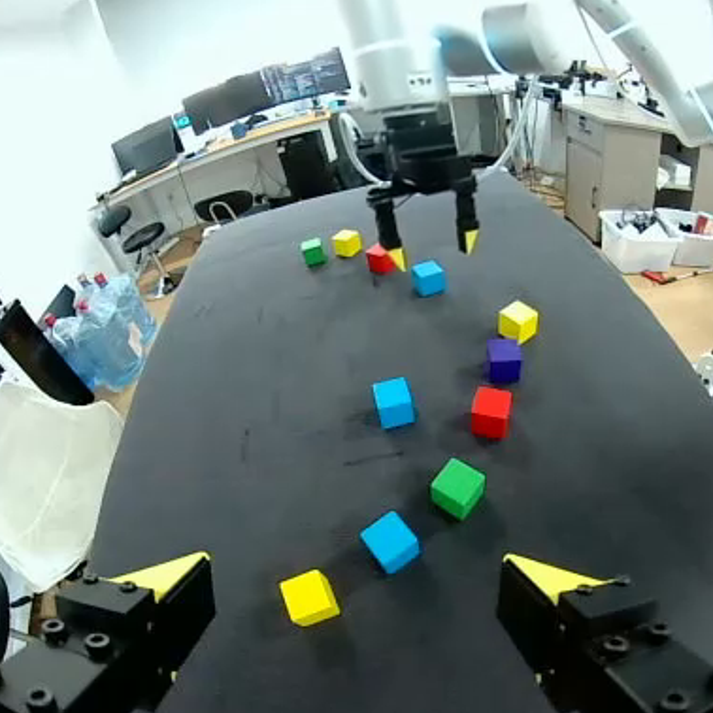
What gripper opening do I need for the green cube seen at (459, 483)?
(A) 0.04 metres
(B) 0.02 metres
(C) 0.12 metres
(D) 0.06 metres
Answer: A
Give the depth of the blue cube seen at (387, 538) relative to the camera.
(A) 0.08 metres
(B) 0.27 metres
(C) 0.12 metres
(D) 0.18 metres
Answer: B
